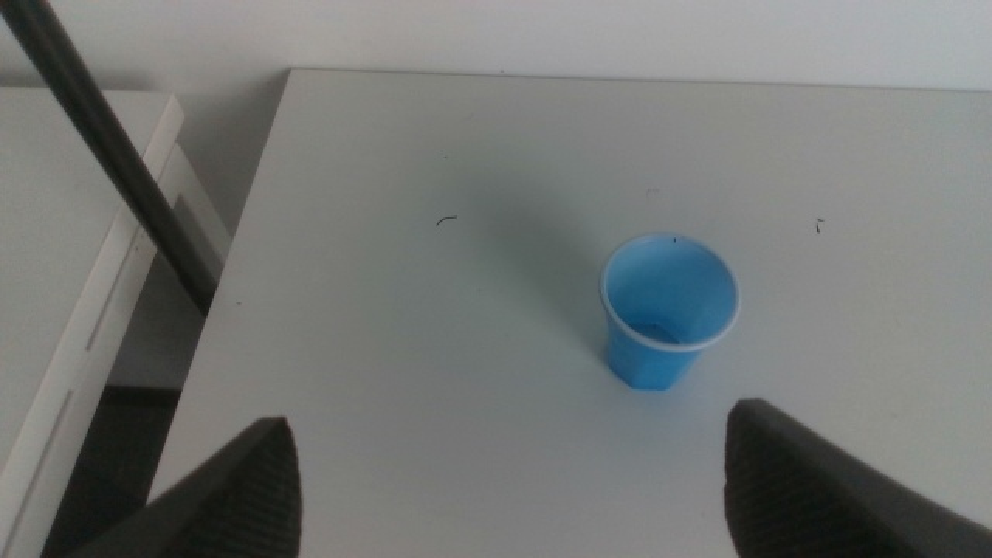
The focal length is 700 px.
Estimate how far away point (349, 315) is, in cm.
45.1
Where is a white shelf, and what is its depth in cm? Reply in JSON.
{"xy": [78, 310], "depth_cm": 45.5}
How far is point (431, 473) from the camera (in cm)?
39.1
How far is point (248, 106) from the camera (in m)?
0.628
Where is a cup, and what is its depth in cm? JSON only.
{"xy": [667, 310], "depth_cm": 42.4}
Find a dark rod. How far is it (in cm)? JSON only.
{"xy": [107, 155], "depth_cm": 35.6}
